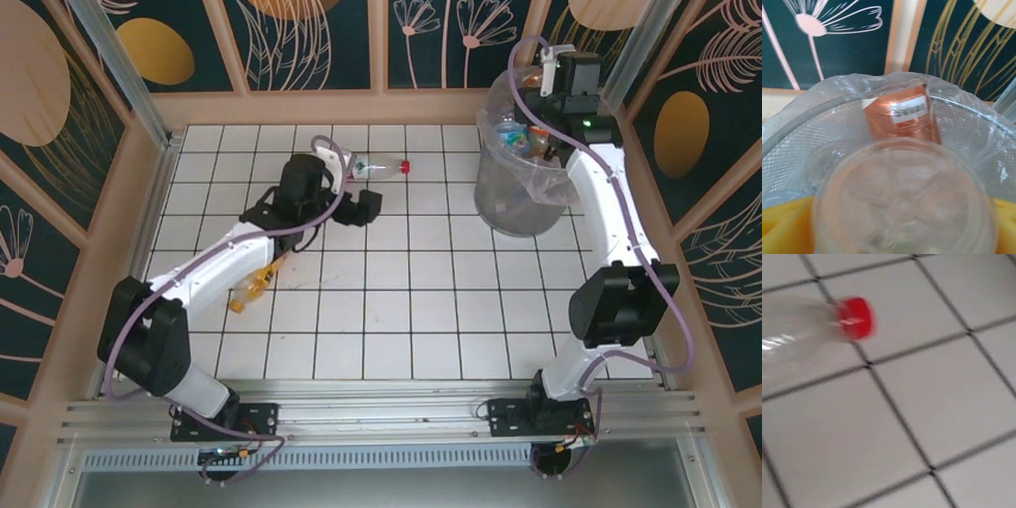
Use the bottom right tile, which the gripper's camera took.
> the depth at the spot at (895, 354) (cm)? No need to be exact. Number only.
39
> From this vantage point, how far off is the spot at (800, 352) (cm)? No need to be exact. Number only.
33
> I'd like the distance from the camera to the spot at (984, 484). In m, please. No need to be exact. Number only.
0.33
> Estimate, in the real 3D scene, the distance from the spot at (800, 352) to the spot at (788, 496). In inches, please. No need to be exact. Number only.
4
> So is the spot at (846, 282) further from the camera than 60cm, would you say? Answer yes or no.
No
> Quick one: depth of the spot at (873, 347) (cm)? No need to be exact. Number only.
39
